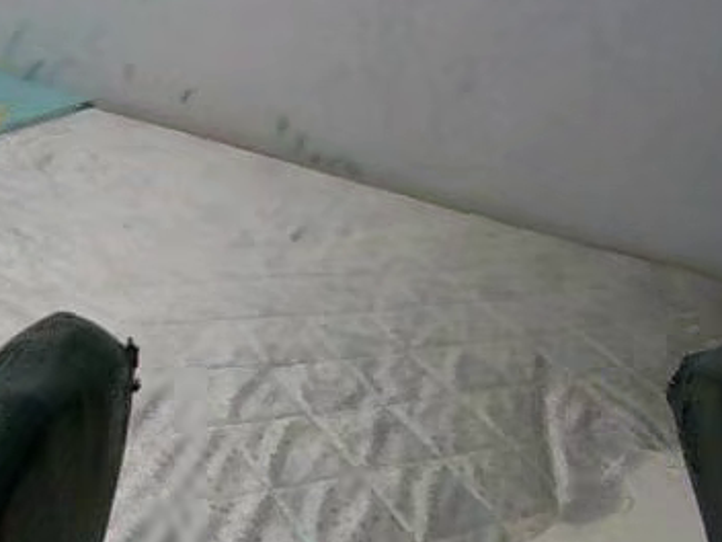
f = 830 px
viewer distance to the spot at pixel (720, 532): 0.09 m
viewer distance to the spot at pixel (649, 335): 1.16 m
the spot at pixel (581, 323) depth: 1.15 m
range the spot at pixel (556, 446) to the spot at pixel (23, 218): 0.73 m
